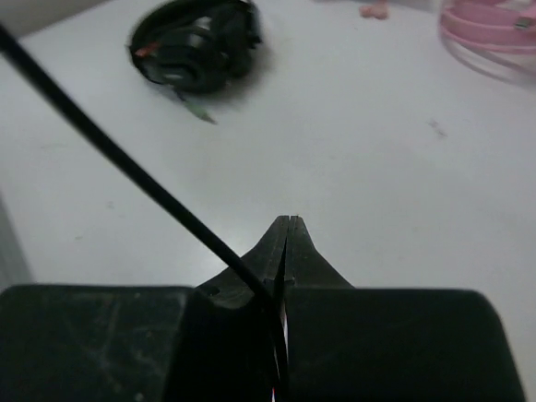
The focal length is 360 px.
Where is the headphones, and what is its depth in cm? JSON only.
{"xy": [194, 44], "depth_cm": 37.9}
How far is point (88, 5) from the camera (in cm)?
62.1
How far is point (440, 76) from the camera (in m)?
0.424
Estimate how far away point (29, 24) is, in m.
0.586
